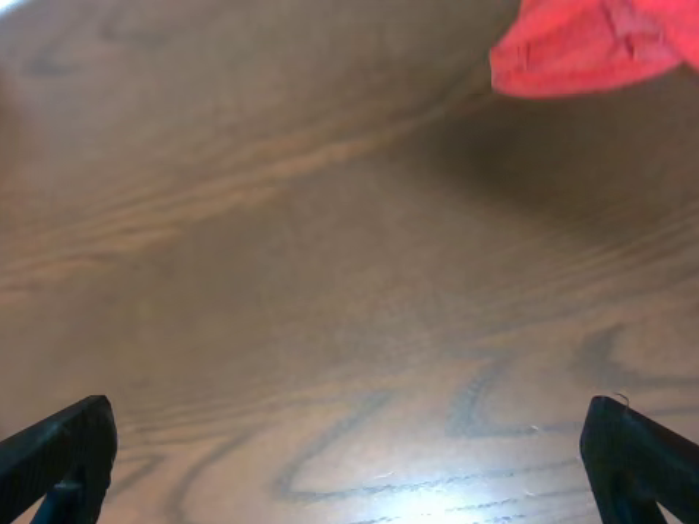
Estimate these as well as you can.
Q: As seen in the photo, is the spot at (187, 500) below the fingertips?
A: yes
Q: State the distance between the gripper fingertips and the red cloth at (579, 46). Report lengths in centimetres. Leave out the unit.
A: 34.7
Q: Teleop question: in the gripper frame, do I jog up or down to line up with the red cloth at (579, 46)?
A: up
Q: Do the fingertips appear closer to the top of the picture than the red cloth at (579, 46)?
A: no
